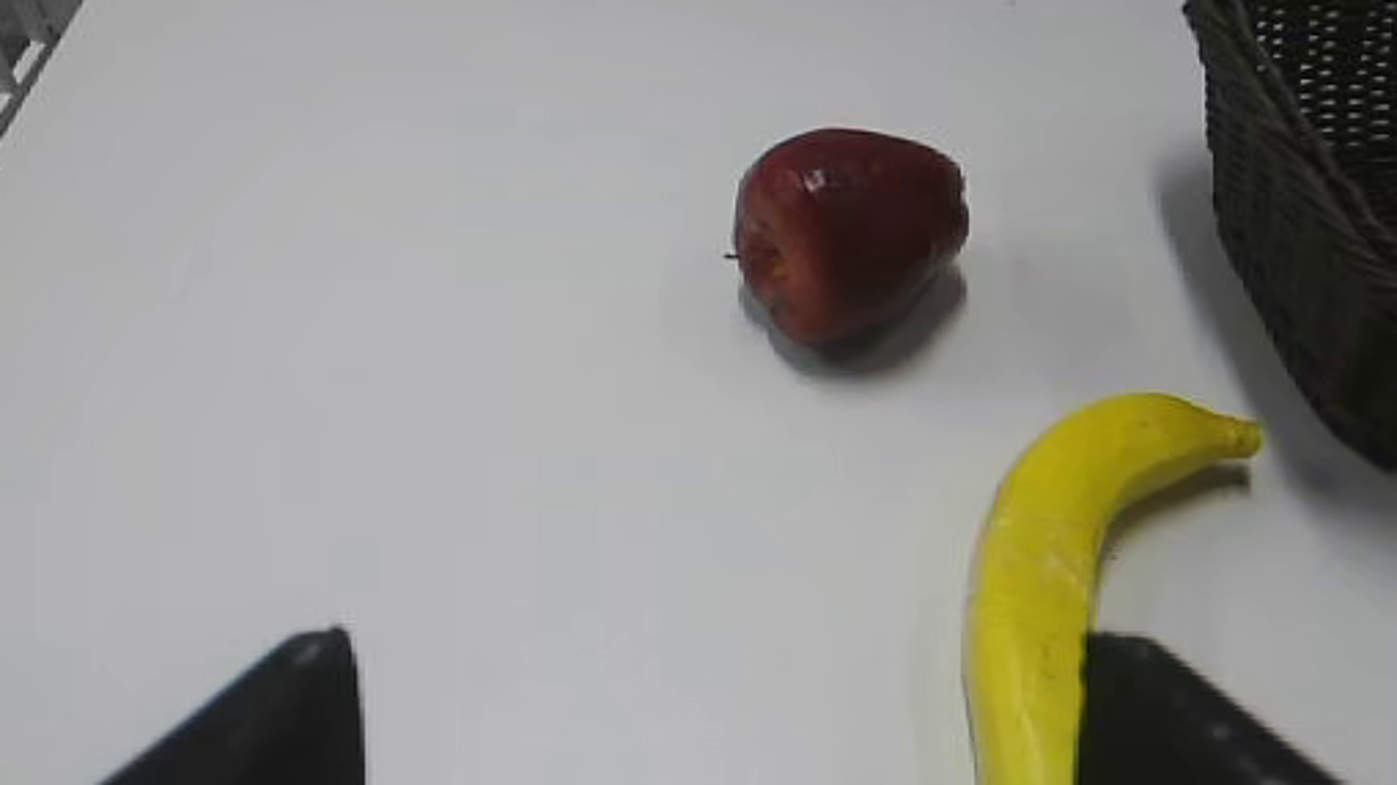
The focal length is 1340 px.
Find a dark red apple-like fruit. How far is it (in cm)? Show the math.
Location: (846, 212)
Edges: (734, 237), (964, 237)
Size in pixels = 964 − 734 = 230 px
True size ≈ 8.2 cm
Depth = focal length × true size / size in pixels = 1340 × 8.2 / 230 = 47.8 cm
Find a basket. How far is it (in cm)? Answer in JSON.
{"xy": [1384, 61], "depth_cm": 49.9}
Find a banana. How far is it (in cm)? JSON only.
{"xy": [1129, 446], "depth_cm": 41.4}
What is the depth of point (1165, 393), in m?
0.469
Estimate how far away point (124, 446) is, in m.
0.470
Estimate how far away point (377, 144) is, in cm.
58.3
